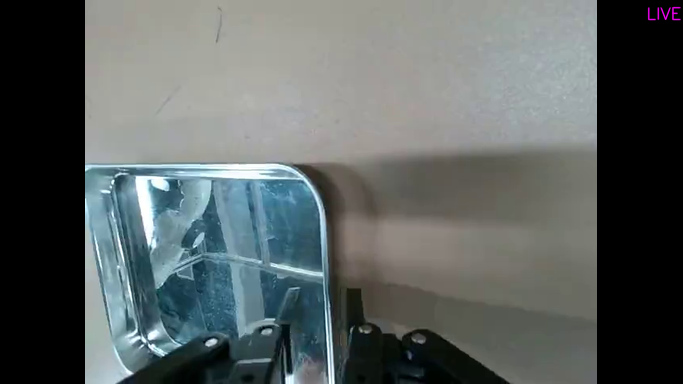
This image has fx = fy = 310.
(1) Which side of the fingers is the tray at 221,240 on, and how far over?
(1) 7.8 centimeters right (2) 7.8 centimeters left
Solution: 2
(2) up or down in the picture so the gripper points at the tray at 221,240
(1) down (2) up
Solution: 2
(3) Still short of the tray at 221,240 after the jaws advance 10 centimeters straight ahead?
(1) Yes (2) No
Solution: 2
